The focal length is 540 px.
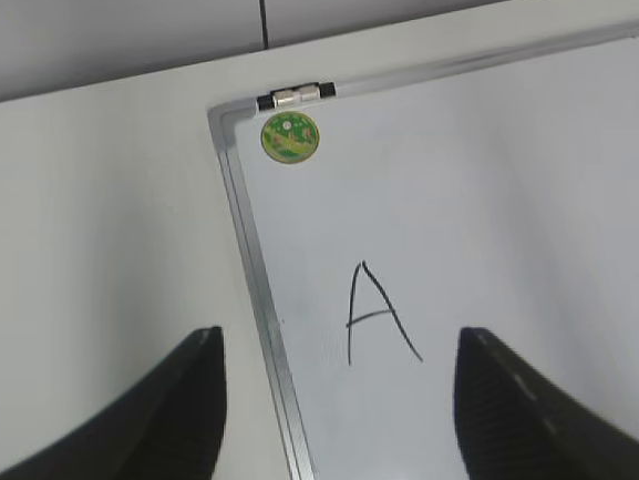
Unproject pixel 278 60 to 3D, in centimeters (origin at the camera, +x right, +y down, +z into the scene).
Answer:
(-4.0, -17.6, 53.0)

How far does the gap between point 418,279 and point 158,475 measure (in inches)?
16.06

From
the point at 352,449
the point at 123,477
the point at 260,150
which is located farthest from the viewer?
the point at 260,150

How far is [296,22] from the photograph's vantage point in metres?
0.554

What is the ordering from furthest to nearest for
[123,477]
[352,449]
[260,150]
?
[260,150], [352,449], [123,477]

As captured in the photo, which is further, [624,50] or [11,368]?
[624,50]

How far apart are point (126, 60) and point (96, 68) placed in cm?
3.0

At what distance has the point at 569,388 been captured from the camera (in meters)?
0.457

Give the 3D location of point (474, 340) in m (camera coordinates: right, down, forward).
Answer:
(0.031, 0.020, 0.110)

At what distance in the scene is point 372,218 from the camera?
488 millimetres

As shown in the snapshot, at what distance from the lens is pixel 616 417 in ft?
1.486

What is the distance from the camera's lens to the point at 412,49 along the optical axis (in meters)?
0.540

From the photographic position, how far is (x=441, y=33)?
1.795 ft

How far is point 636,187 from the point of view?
508 millimetres

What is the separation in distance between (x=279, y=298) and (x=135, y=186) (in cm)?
16.6

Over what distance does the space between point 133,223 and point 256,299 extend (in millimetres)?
130

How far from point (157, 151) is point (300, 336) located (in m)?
0.214

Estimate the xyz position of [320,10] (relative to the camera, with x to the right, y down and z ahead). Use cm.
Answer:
(0.1, -23.2, 54.7)

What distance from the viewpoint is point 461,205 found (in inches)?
19.50

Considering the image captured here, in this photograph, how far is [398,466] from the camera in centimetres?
43.5

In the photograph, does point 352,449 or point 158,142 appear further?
point 158,142

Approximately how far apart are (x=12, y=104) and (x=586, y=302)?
1.792 ft

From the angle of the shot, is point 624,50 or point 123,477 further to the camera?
point 624,50
